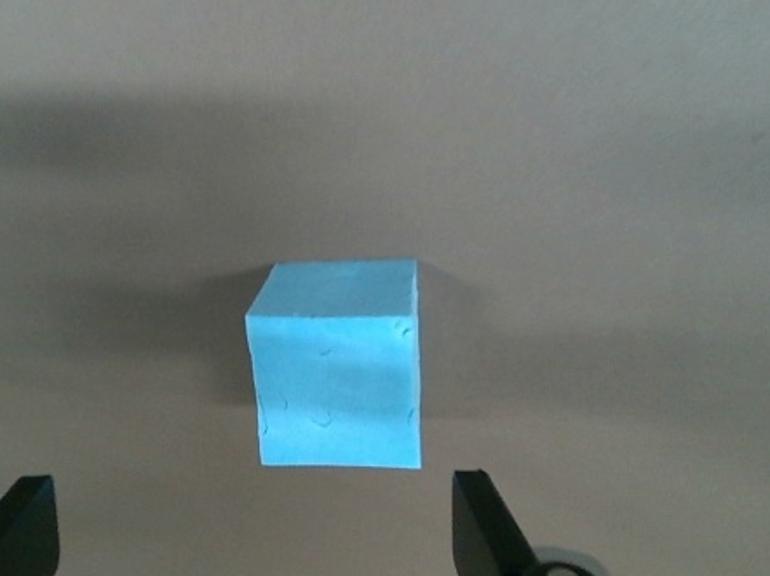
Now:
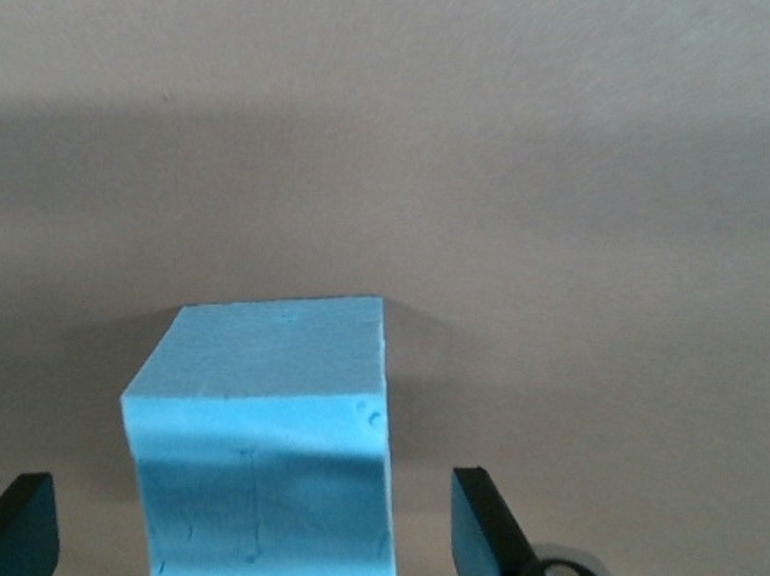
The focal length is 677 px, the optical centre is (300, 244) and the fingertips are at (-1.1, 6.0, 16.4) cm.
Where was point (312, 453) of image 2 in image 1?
[367, 355]
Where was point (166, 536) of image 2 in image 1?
[270, 408]
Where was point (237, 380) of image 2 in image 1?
[318, 308]
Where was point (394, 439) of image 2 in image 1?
[424, 363]
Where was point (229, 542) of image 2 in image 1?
[311, 412]
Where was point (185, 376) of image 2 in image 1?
[284, 305]
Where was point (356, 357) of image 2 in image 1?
[396, 296]
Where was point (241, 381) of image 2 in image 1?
[321, 309]
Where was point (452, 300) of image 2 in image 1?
[468, 262]
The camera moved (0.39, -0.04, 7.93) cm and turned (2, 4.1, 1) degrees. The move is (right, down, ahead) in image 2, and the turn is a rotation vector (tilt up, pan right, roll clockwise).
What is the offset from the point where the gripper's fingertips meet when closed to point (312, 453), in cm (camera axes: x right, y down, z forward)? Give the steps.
In image 1: (367, 355)
Lens distortion: small
Corrected for the turn = (367, 355) rotated by (-2, -4.1, -1) degrees = (321, 378)
Parallax in y = 378 - 453 = -75 px
Pixels from centre = 378 - 244 = 134 px
Depth = (focal length · move down - pixels from centre · move ahead) / parallax = (677 · (-0.04) - 134 · 7.93) / (-75) = (-27.08 - 1062.62) / (-75) = -1089.7 / (-75) = 14.5 cm
Right of the camera = (x - centre x) · depth / focal length = (312 - 300) · 14.5 / 677 = 0.3 cm
Down from the camera = (y - centre y) · depth / focal length = (453 - 244) · 14.5 / 677 = 4.5 cm
Offset = (right, down, depth) - fingertips = (0.3, 4.5, 14.5) - (-1.1, 6.0, 16.4) = (1.4, -1.5, -1.9) cm
Between the fingers? maybe
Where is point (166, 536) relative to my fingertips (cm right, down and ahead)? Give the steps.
In image 1: (270, 408)
Lens distortion: small
Corrected for the turn = (270, 408) rotated by (-2, -4.1, -1) degrees = (224, 435)
Parallax in y = 435 - 536 = -101 px
Pixels from centre = 435 - 244 = 191 px
Depth = (focal length · move down - pixels from centre · move ahead) / parallax = (677 · (-0.04) - 191 · 7.93) / (-101) = (-27.08 - 1514.63) / (-101) = -1541.71 / (-101) = 15.3 cm
Right of the camera = (x - centre x) · depth / focal length = (166 - 300) · 15.3 / 677 = -3.0 cm
Down from the camera = (y - centre y) · depth / focal length = (536 - 244) · 15.3 / 677 = 6.6 cm
Offset = (right, down, depth) - fingertips = (-3.0, 6.6, 15.3) - (-1.1, 6.0, 16.4) = (-1.9, 0.6, -1.1) cm
Between the fingers? yes
